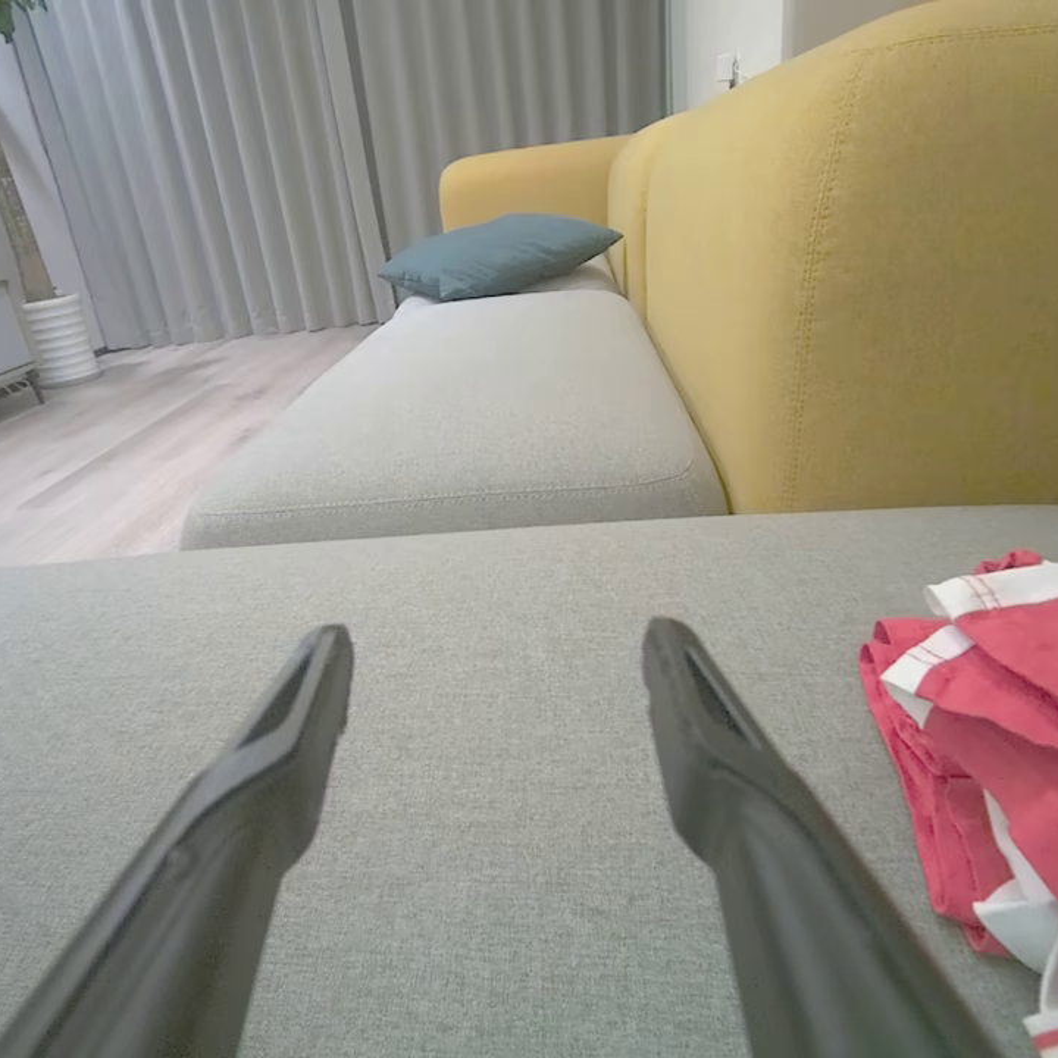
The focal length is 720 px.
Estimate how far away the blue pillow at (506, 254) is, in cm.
177.0
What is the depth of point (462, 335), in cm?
119.6
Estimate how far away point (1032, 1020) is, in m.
0.179
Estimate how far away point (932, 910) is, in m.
0.223
